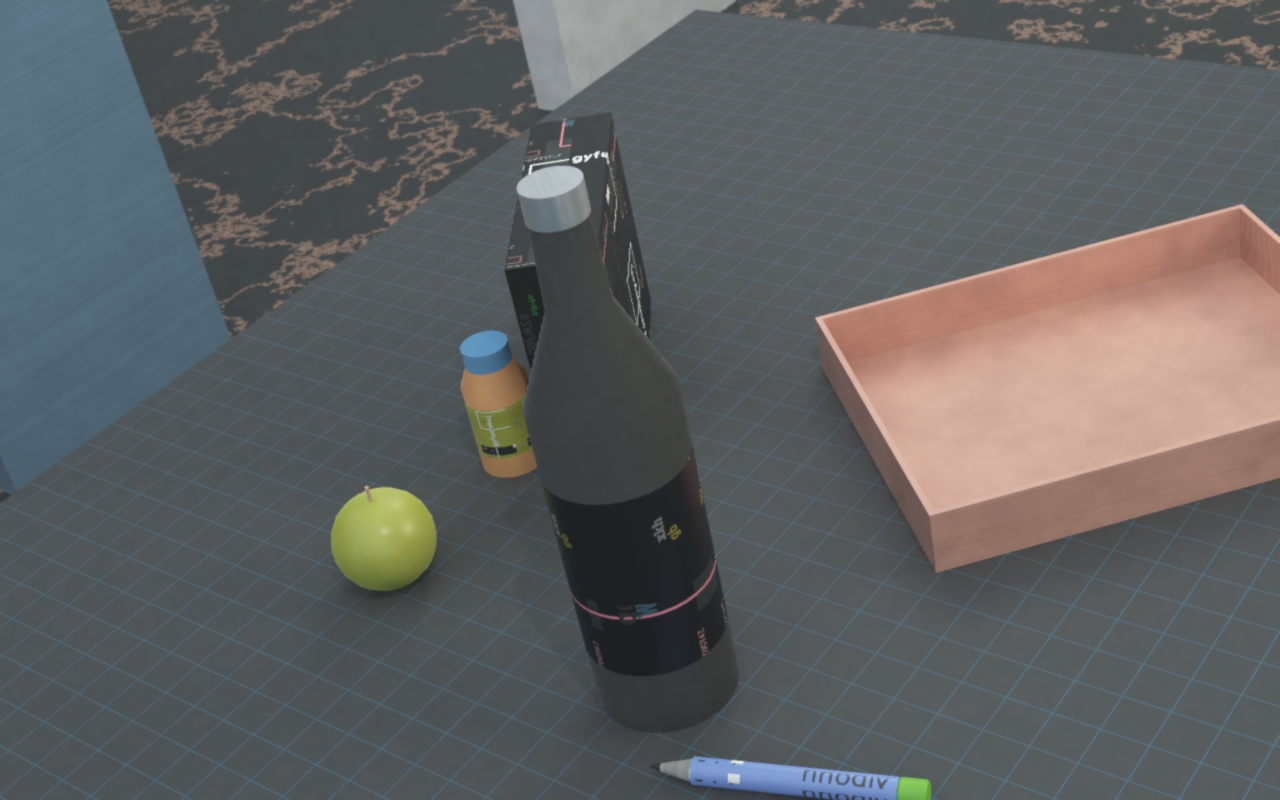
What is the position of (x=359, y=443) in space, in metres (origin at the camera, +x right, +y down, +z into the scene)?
(-0.189, 0.029, 1.197)

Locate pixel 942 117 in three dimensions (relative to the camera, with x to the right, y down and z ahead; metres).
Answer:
(0.245, -0.228, 1.438)

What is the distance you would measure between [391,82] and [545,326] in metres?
3.163

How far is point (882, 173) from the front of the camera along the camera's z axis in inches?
54.24

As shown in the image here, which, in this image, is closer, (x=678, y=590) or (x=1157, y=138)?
(x=678, y=590)

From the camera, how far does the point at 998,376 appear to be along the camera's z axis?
111.9cm

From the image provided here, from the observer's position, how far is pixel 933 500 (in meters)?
1.028

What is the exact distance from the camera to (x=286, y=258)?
3260 millimetres

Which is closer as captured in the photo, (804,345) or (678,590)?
(678,590)

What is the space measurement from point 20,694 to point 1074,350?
675mm

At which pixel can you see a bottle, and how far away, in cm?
(496, 404), 110.1 cm

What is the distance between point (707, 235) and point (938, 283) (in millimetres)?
200

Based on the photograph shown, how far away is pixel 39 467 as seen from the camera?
2756 millimetres

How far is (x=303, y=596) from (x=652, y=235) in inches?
17.22

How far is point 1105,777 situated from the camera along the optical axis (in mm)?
838

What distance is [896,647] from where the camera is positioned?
937mm

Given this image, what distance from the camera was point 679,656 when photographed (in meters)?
0.891

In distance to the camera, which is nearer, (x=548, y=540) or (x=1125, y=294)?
(x=548, y=540)
